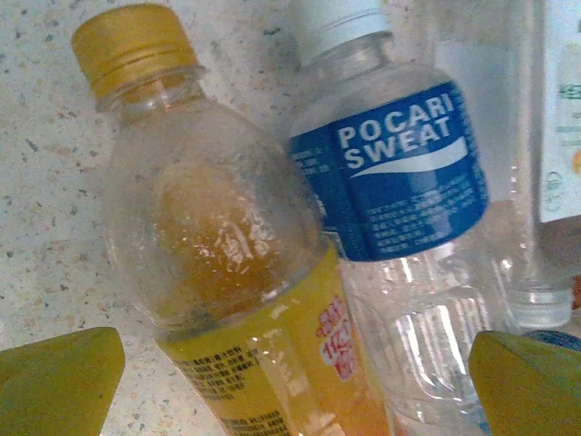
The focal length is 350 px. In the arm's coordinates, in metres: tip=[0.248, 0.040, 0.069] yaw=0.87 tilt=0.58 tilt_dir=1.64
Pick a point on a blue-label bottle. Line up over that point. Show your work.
Blue-label bottle: pixel (398, 182)
Going straight down, the gripper lands at: (293, 346)
Gap right in the picture ≈ 0.034 m
Gap up in the picture ≈ 0.044 m
Picture right, in the arm's axes = (cos(yaw), sin(yaw)) = (cos(0.87), sin(0.87)) = (0.645, 0.764)
Picture up, in the arm's axes = (-sin(yaw), cos(yaw)) = (-0.764, 0.645)
Move = gap right × picture right + gap up × picture up = 0.034 × (0.645, 0.764) + 0.044 × (-0.764, 0.645) = (-0.012, 0.054) m
Goal = tip + move = (0.248, 0.040) + (-0.012, 0.054) = (0.236, 0.094) m
Distance to move = √((-0.012)² + 0.054²) = 0.055 m
Already lined up (within 0.02 m)? 0.055 ≥ 0.02, so no
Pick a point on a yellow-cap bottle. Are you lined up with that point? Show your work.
Yellow-cap bottle: pixel (227, 272)
Going straight down, the gripper lands at: (293, 346)
Gap right in the picture ≈ -0.016 m
Gap up in the picture ≈ 0.021 m
Picture right, in the arm's axes = (cos(yaw), sin(yaw)) = (cos(0.87), sin(0.87)) = (0.645, 0.764)
Picture up, in the arm's axes = (-sin(yaw), cos(yaw)) = (-0.764, 0.645)
Move = gap right × picture right + gap up × picture up = -0.016 × (0.645, 0.764) + 0.021 × (-0.764, 0.645) = (-0.026, 0.001) m
Goal = tip + move = (0.248, 0.040) + (-0.026, 0.001) = (0.222, 0.041) m
Distance to move = √((-0.026)² + 0.001²) = 0.026 m
Lined up (within 0.02 m)? 0.026 ≥ 0.02, so no
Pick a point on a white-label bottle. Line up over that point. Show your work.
White-label bottle: pixel (554, 136)
Going straight down, the gripper lands at: (293, 346)
Gap right in the picture ≈ 0.117 m
Gap up in the picture ≈ 0.062 m
Picture right, in the arm's axes = (cos(yaw), sin(yaw)) = (cos(0.87), sin(0.87)) = (0.645, 0.764)
Picture up, in the arm's axes = (-sin(yaw), cos(yaw)) = (-0.764, 0.645)
Move = gap right × picture right + gap up × picture up = 0.117 × (0.645, 0.764) + 0.062 × (-0.764, 0.645) = (0.028, 0.129) m
Goal = tip + move = (0.248, 0.040) + (0.028, 0.129) = (0.276, 0.169) m
Distance to move = √(0.028² + 0.129²) = 0.132 m
Already lined up (within 0.02 m)? 0.132 ≥ 0.02, so no
